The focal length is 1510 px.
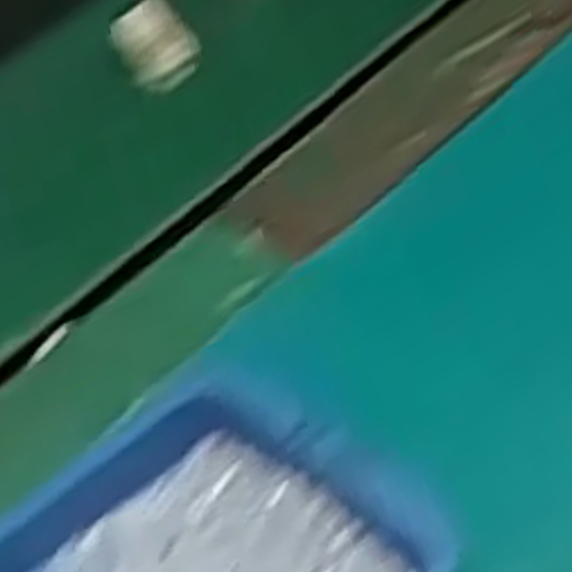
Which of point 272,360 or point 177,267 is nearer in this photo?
point 272,360

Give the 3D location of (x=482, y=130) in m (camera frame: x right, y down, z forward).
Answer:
(0.082, -0.064, 0.644)

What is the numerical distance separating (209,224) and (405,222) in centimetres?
7.8

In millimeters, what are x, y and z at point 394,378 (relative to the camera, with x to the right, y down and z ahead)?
(38, 33, 530)

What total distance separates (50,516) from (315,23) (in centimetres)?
38.0

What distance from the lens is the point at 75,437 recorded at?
536mm

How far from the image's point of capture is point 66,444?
535mm

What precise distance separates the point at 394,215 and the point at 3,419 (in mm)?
176

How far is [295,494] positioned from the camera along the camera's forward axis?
1.629 feet

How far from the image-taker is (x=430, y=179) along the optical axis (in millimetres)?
621

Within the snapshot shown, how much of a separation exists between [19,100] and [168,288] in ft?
0.522

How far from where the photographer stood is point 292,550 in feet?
1.585

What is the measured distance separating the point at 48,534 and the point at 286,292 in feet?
0.439

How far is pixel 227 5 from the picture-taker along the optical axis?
73.9 cm

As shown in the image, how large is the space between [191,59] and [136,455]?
25.4 cm

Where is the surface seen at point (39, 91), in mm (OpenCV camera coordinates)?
(-113, -89, 695)

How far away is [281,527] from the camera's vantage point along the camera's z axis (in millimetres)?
490

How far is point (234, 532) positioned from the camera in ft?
1.609

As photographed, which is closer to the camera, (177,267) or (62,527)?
(62,527)

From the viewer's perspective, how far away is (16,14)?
1055mm
